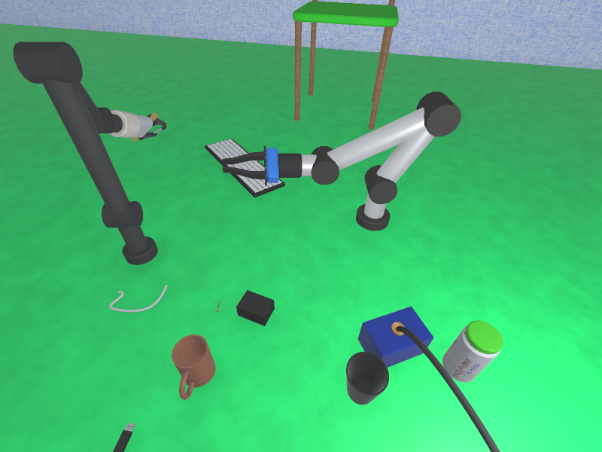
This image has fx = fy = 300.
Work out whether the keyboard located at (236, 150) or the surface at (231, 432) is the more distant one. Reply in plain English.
Ranking the keyboard located at (236, 150) and the surface at (231, 432) by depth, the farther comes out as the keyboard located at (236, 150).
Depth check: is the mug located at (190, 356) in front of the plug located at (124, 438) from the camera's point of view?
Nope.
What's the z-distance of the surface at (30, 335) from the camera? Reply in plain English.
The surface at (30, 335) appears at a camera distance of 68.4 centimeters.
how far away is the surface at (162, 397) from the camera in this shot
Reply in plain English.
The surface at (162, 397) sits 59.6 centimeters from the camera.
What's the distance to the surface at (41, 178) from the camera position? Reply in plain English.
The surface at (41, 178) is at a depth of 113.6 centimeters.
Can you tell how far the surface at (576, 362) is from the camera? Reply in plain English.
The surface at (576, 362) has a depth from the camera of 66.6 centimeters.
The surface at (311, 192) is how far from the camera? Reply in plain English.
The surface at (311, 192) sits 111.0 centimeters from the camera.
